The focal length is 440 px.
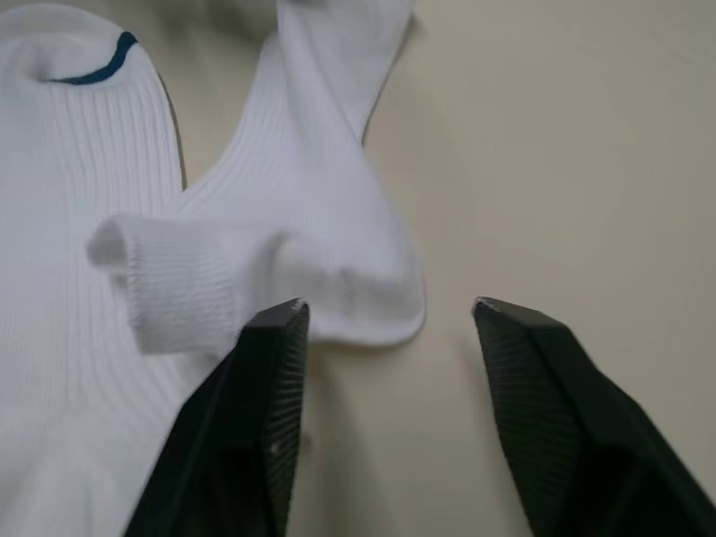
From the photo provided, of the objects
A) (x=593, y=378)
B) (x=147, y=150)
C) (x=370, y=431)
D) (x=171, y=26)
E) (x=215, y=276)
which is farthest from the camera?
(x=171, y=26)

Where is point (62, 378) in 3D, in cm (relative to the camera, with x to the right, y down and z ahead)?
(-7.6, 2.9, 11.2)

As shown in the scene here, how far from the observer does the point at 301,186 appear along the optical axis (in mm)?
137

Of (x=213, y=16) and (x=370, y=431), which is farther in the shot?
(x=213, y=16)

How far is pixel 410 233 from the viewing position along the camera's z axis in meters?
0.150

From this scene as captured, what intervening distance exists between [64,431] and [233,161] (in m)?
0.092

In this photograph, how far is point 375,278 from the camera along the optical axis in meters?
0.114

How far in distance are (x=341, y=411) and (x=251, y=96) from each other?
12.7 cm

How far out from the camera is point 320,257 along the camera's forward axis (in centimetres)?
10.8

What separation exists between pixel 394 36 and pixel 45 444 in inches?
7.86

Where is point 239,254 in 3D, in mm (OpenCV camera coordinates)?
(-25, -3, 94)

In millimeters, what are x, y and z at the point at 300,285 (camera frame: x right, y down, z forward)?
(-14, 5, 106)

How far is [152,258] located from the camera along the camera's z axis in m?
0.077

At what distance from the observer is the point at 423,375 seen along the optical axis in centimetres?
12.4

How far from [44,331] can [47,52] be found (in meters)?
0.125

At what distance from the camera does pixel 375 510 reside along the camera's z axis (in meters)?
0.106

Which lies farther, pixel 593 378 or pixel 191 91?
pixel 191 91

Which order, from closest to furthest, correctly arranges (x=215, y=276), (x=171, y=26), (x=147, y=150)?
(x=215, y=276) → (x=147, y=150) → (x=171, y=26)

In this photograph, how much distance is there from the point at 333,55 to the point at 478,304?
0.439 ft

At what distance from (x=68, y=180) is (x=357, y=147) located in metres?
0.096

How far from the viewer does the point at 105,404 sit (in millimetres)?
110

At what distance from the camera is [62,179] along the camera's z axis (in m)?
0.143

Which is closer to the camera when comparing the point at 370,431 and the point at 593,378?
the point at 593,378
